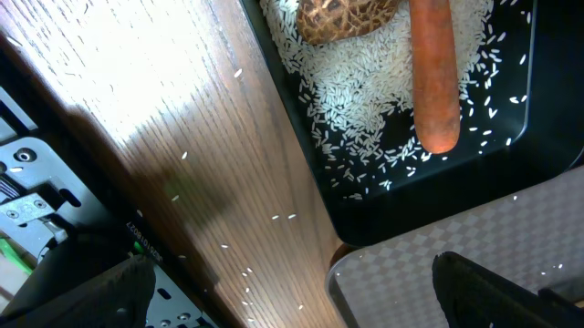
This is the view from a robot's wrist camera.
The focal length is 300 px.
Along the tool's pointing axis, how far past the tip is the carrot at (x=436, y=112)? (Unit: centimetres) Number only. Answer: 11.5
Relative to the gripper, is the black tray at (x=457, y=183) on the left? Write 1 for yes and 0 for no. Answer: 0
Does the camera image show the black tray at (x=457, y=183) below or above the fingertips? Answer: above
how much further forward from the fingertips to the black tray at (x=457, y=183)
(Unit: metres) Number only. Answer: 0.142
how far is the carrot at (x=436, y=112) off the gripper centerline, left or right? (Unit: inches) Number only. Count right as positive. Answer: +3.6
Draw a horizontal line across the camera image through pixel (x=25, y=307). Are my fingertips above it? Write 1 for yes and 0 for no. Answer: 1
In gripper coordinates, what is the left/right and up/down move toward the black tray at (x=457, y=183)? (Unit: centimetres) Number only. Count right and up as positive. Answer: +13.5, -4.9
